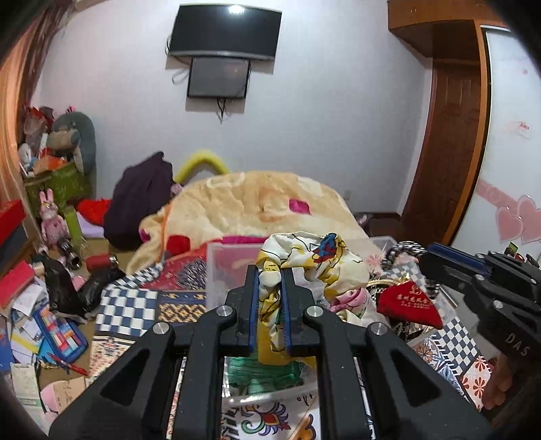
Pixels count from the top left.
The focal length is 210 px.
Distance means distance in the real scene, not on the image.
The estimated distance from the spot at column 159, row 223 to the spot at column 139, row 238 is 11.9 cm.
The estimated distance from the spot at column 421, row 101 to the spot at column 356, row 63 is 100.5 cm.
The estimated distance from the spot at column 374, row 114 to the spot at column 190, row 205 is 175.0 cm.
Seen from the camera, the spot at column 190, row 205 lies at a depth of 68.9 cm.
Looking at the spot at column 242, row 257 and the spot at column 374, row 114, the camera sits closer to the spot at column 242, row 257.
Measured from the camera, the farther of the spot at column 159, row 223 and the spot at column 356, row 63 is the spot at column 356, row 63.
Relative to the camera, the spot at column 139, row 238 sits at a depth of 62.2 cm.
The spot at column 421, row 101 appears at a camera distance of 158.6 cm.
